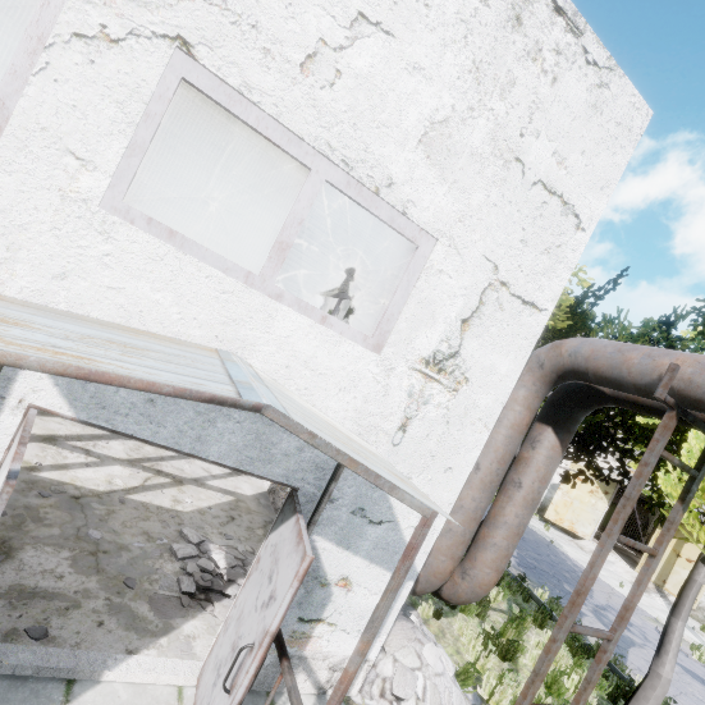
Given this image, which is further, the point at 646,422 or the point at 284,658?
the point at 646,422

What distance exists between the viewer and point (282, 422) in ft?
7.51

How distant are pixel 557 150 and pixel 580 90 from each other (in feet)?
2.20

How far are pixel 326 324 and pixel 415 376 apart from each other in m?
1.16

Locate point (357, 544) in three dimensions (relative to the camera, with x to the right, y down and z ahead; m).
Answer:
(0.06, 2.17, 4.52)

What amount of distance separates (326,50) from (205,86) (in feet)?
3.50

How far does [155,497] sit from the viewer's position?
6.92 meters

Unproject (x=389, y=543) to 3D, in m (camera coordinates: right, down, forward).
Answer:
(0.43, 2.24, 4.69)

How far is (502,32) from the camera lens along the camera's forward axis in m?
4.12

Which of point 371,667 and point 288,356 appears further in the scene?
point 371,667

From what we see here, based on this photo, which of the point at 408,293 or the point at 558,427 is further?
the point at 558,427

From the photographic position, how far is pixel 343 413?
417cm

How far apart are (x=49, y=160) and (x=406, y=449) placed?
401cm

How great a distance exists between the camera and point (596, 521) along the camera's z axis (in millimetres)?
24284

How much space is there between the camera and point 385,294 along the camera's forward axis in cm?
858

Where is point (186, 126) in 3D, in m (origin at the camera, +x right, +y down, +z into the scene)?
(-4.05, -5.48, 10.20)

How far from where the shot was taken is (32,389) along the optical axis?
311cm

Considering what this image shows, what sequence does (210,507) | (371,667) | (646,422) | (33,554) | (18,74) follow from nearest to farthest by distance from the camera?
(18,74) → (33,554) → (371,667) → (210,507) → (646,422)

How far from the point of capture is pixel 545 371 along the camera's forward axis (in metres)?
5.61

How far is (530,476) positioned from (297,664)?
407cm

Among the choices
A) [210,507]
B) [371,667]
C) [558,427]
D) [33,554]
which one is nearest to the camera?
[33,554]

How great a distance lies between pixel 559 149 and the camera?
464 cm

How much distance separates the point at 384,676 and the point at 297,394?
4.15 m
